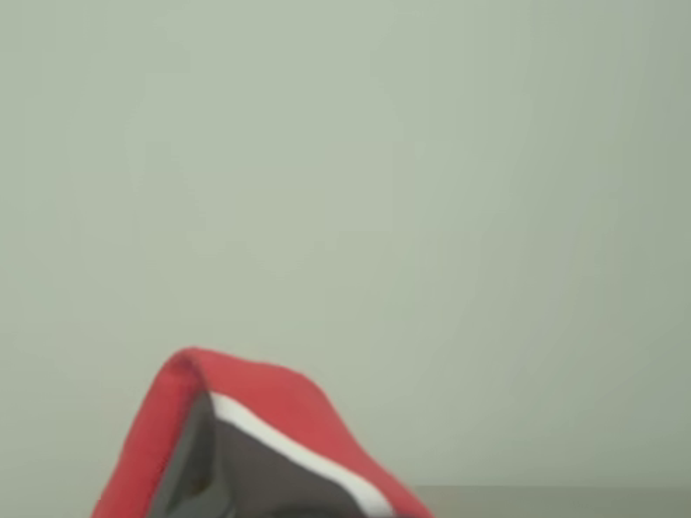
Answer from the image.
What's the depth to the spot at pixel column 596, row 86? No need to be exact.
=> The spot at pixel column 596, row 86 sits about 85 centimeters away.
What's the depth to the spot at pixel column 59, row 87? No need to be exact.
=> The spot at pixel column 59, row 87 sits about 70 centimeters away.
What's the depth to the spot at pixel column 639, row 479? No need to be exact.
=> The spot at pixel column 639, row 479 sits about 97 centimeters away.
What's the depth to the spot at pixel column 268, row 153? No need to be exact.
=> The spot at pixel column 268, row 153 sits about 77 centimeters away.
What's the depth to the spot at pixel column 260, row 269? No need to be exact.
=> The spot at pixel column 260, row 269 sits about 80 centimeters away.
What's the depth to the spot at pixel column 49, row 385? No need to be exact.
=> The spot at pixel column 49, row 385 sits about 75 centimeters away.
